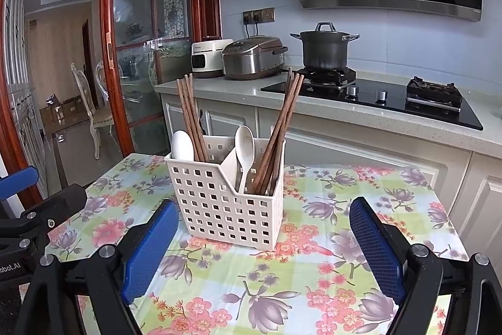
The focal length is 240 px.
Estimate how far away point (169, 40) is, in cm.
148.2
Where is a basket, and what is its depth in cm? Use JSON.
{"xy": [215, 212], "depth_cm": 31.7}
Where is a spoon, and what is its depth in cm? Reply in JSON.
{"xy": [245, 143], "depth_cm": 34.7}
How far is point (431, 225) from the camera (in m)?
0.331
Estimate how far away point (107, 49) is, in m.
1.098
